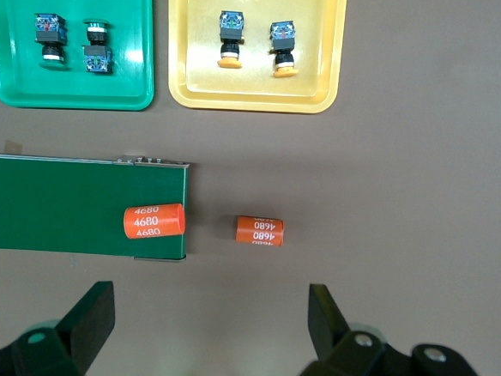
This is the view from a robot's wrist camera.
Input: The yellow tray at <251, 88> — how far ahead of the fingertips along the approach axis in cm? A rough figure will do.
Output: For the fingertips to be even with the yellow tray at <251, 88>, the arm must advance 40 cm.
Input: You're looking through the wrist camera. How would you move to aim straight at the yellow tray at <251, 88> in cm? A rough figure will do.
Output: The in-plane displacement between the gripper axis and the yellow tray at <251, 88> amounts to 4 cm to the right and 15 cm up.
